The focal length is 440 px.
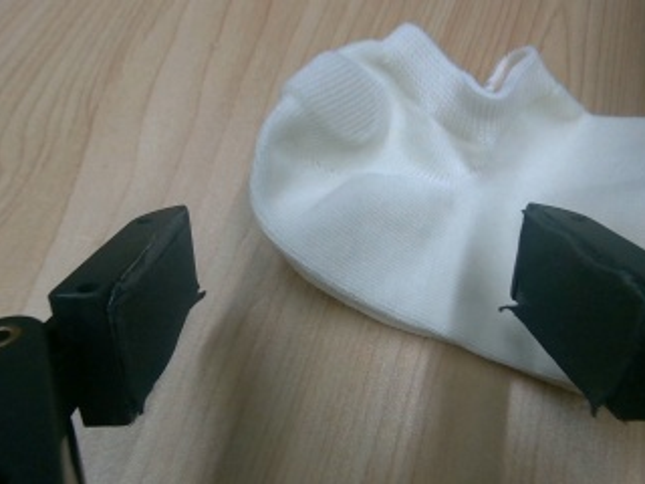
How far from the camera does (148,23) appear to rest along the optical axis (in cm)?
16.0

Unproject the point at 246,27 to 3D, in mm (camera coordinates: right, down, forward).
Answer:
(-27, -78, 159)

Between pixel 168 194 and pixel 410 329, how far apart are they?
0.078m

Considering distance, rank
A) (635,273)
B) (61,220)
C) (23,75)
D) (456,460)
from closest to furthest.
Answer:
(635,273) → (456,460) → (61,220) → (23,75)

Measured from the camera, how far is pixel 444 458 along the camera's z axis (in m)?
0.098

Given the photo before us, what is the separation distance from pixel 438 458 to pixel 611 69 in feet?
0.464

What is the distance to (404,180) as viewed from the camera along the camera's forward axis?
107mm

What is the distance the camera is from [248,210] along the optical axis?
0.412 ft

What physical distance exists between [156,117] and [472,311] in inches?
4.39

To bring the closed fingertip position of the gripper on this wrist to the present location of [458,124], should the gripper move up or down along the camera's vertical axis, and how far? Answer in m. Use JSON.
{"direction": "up", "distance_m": 0.033}

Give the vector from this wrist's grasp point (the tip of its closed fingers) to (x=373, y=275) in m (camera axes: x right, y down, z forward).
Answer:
(0.001, 0.005, -0.012)

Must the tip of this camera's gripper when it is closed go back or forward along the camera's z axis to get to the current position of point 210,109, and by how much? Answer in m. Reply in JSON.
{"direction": "forward", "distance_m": 0.030}

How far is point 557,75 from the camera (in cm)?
14.8

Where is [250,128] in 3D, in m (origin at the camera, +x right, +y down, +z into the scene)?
(-0.023, -0.036, 0.139)

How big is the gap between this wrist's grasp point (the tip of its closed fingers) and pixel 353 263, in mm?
14

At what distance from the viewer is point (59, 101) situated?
144mm

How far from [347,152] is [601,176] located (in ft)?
0.223

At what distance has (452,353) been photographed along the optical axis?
0.105 m

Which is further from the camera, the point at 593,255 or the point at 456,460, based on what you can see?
the point at 456,460

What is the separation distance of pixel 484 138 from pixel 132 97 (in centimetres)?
11.1

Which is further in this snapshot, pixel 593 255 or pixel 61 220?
pixel 61 220

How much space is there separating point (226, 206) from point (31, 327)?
0.226 feet

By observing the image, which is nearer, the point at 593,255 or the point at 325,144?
the point at 593,255

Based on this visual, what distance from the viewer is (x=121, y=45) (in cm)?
15.5

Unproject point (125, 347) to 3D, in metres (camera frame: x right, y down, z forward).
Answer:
(-0.029, 0.016, 0.064)

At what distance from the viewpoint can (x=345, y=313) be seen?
0.369 feet

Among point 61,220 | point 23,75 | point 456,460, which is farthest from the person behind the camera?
point 23,75
